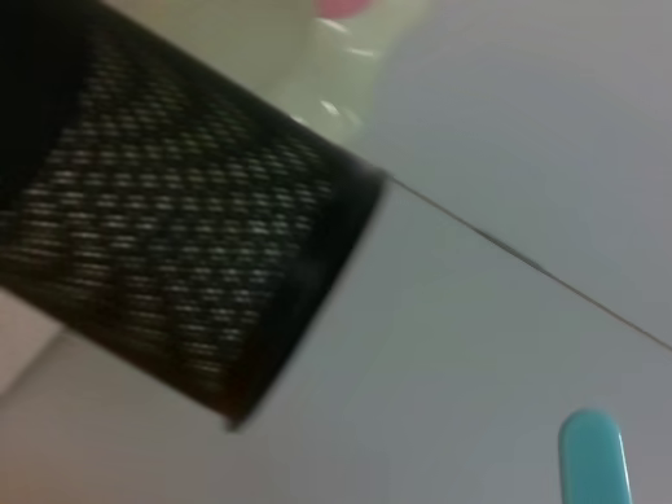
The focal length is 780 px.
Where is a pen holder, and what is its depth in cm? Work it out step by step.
Pixel: (167, 246)
Opposite edges: (59, 321), (212, 70)
Apparent size = √((212 − 59)² + (321 − 70)²) = 294 px
Real size ≈ 7.4 cm
Depth = focal length × real size ÷ apparent size = 780 × 7.4 ÷ 294 = 19.6 cm
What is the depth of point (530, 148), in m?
0.56
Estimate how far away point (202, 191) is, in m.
0.18
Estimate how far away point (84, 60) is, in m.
0.19
